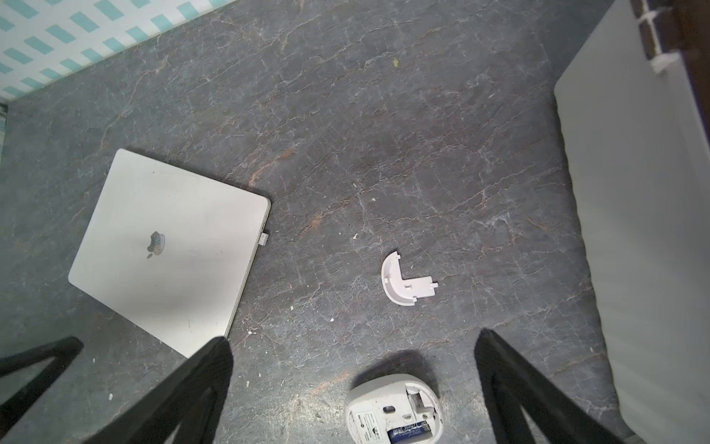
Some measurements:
The point at (x=587, y=207) to the point at (x=81, y=196), how far?
Options: 17.5 inches | 28.5 inches
-> 28.5 inches
i need the depth for the point at (x=355, y=252)
Options: 11.7 inches | 3.1 inches | 22.9 inches | 6.0 inches
-> 11.7 inches
which of the point at (x=587, y=207) and the point at (x=81, y=196) does the camera see from farther away
Options: the point at (x=587, y=207) | the point at (x=81, y=196)
-> the point at (x=81, y=196)
Estimate the true distance between the point at (x=145, y=86) and the point at (x=419, y=379).
Options: 23.9 inches | 84.8 inches | 12.7 inches | 45.0 inches
-> 23.9 inches
Estimate depth: the point at (x=156, y=264).
Options: 25.4 inches | 44.7 inches | 14.4 inches
-> 14.4 inches
